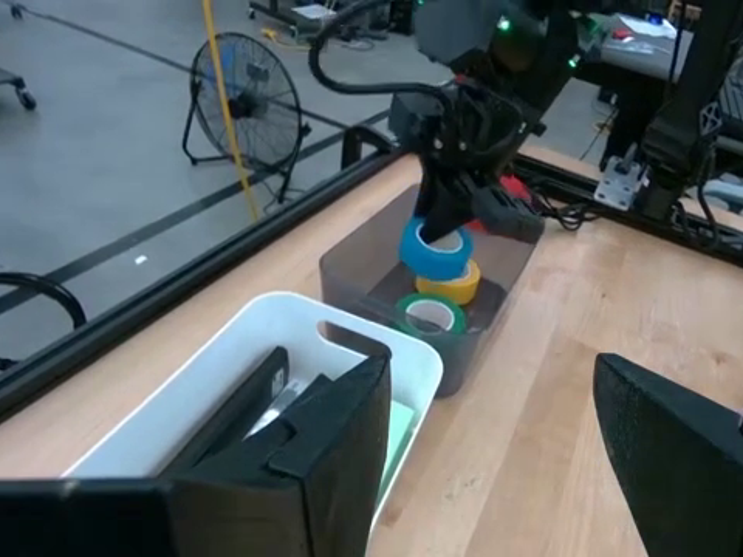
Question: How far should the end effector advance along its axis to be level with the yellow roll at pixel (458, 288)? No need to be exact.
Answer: about 34 centimetres

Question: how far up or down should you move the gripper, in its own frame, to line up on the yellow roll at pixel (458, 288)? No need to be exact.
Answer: down 11 centimetres

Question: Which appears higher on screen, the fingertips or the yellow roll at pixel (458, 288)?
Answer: the yellow roll at pixel (458, 288)

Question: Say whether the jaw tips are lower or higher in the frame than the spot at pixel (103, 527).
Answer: higher

